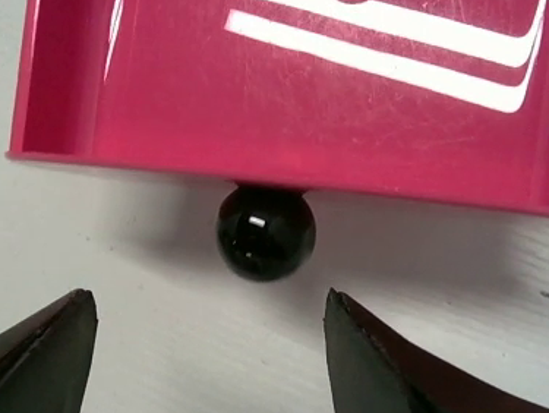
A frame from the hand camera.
Is the separation between the black knob at (265, 232) and the camera under 8 cm?
(a) Yes
(b) No
Answer:
(b)
Determine the additional camera distance of the point at (204, 201) over the point at (43, 95).
(a) 3.4 cm
(b) 6.8 cm
(c) 27.6 cm
(d) 13.7 cm
Answer:
(b)
Tell me the distance from the viewpoint to the point at (2, 347).
(a) 9.9 cm
(b) 16.7 cm
Answer:
(a)
Could you work out the distance between the point at (210, 78) and the black knob at (265, 232)?
(a) 3.5 cm
(b) 6.4 cm
(c) 1.9 cm
Answer:
(b)
Give the depth of the point at (299, 106) relative to the camera.
(a) 39.8 cm
(b) 18.9 cm
(c) 27.4 cm
Answer:
(b)
depth from camera for the point at (419, 309)
(a) 32.5 cm
(b) 22.5 cm
(c) 47.2 cm
Answer:
(b)
